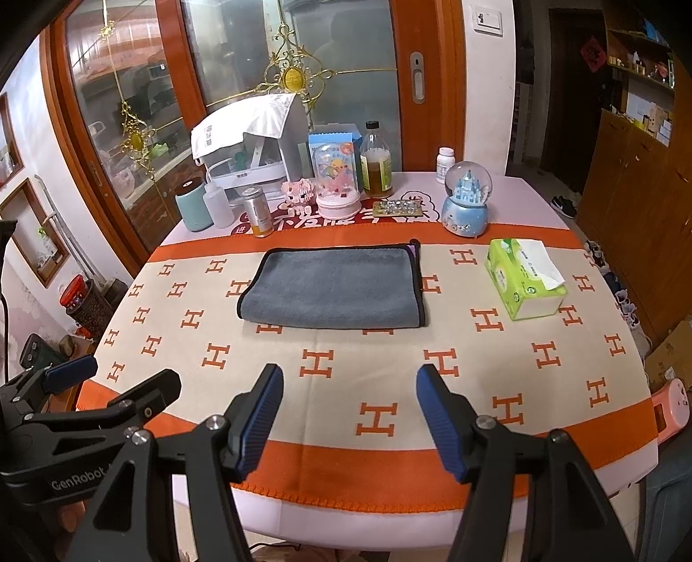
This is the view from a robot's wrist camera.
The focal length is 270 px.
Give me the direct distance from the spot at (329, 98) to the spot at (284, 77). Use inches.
roughly 6.1 in
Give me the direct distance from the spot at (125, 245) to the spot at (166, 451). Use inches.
roughly 61.3 in
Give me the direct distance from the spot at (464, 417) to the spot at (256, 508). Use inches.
roughly 12.2 in
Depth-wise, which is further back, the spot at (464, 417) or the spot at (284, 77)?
It's the spot at (284, 77).
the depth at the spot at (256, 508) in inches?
About 9.1 in.
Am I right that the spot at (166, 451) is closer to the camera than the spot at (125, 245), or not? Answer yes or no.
Yes.
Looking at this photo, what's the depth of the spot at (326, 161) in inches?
Its depth is about 23.4 in.
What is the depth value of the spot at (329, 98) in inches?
Close to 26.8 in.
